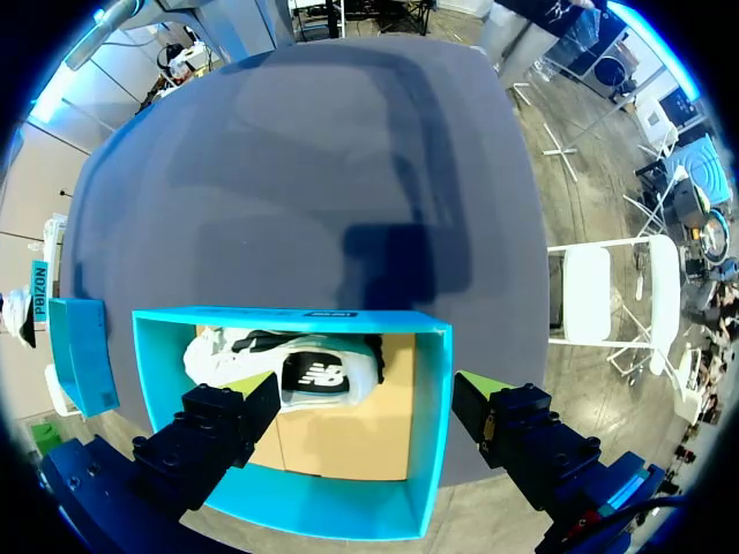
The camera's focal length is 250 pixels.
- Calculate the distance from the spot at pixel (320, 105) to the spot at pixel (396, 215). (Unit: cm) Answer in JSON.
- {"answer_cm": 26}
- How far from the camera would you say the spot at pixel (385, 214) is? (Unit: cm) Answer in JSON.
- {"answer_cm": 34}
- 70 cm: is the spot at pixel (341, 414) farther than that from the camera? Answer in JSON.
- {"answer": false}
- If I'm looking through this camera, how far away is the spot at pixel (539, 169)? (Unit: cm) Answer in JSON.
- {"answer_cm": 113}
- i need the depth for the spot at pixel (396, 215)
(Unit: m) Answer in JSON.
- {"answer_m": 0.34}
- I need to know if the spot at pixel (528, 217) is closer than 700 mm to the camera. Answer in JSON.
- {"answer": true}
